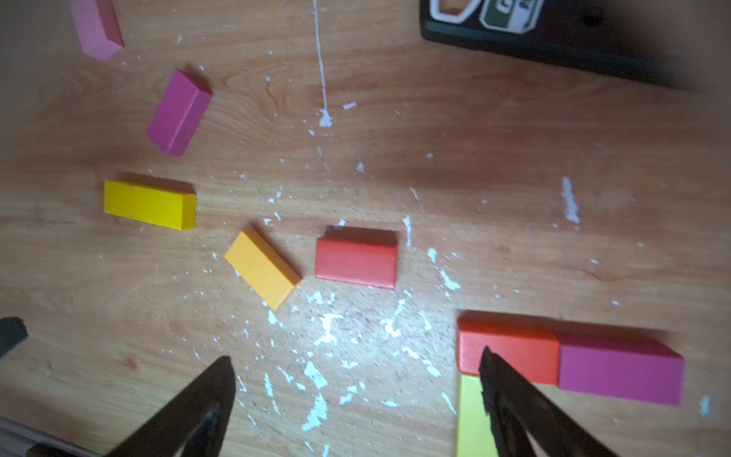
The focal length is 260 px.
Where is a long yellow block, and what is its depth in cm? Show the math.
Location: (146, 203)
Opposite edges: (146, 222), (152, 186)
Size in pixels = sqrt((152 - 146)^2 + (222 - 186)^2) = 36 px
Actual size ≈ 3.2 cm
Depth = focal length * actual size / size in pixels = 260 * 3.2 / 36 = 23.1 cm
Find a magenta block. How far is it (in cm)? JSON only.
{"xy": [620, 368], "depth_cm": 15.2}
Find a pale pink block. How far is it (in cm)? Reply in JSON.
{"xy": [97, 29], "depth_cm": 22.4}
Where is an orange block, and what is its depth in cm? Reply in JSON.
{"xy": [529, 346], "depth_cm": 16.3}
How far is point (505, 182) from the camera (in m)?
0.172
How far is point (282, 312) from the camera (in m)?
0.222
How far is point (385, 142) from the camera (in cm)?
18.9
